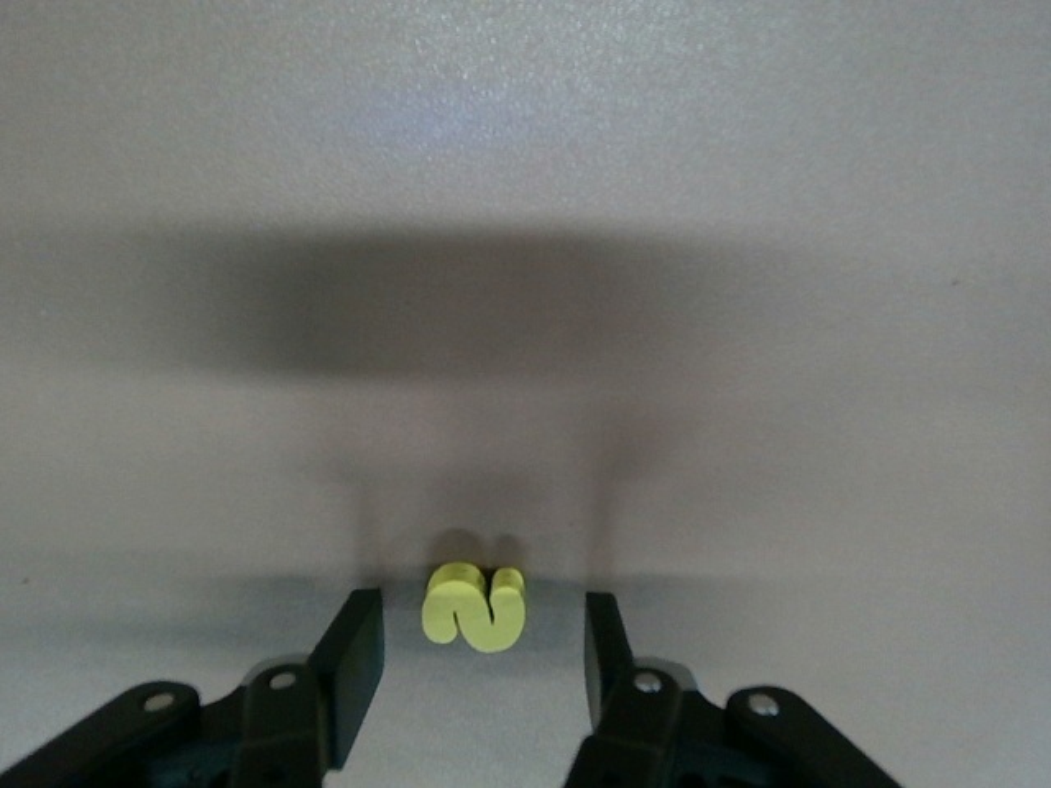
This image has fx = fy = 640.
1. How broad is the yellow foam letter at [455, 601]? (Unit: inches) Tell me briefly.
Something like 0.9 inches.
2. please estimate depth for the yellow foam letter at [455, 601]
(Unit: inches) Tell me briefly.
The yellow foam letter at [455, 601] sits about 5.9 inches away.
